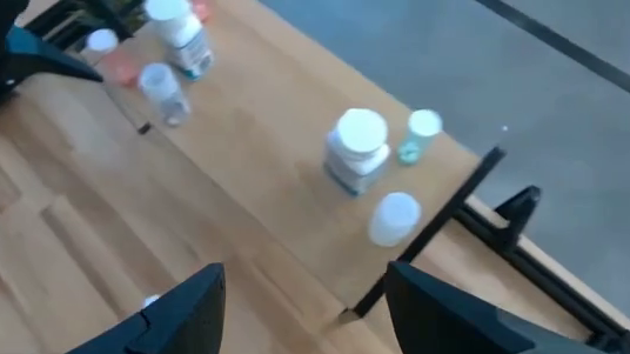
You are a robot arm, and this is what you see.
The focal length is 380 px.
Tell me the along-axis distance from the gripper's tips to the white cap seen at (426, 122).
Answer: 0.234 metres
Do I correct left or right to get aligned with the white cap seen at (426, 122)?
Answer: right
